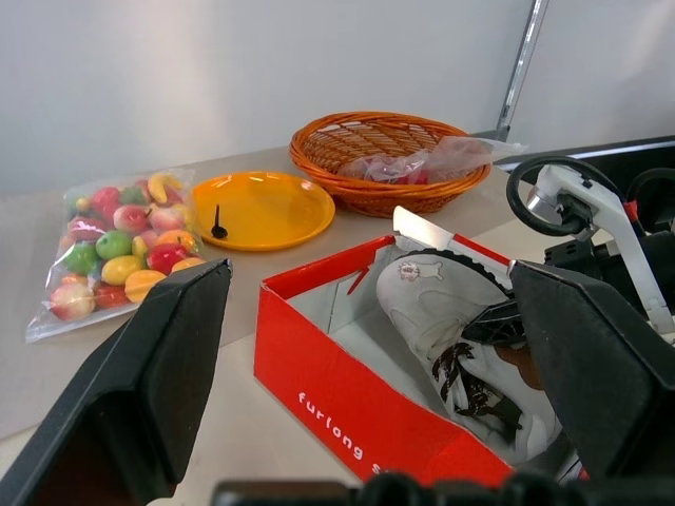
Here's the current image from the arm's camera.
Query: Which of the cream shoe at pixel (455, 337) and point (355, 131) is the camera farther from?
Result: point (355, 131)
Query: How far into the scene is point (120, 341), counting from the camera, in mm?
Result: 65 millimeters
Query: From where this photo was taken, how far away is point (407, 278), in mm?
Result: 281 millimeters
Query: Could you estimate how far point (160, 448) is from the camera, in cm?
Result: 6.5 centimeters
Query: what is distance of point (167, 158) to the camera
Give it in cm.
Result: 63.0 centimeters
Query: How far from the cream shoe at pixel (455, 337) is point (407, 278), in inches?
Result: 1.9 inches
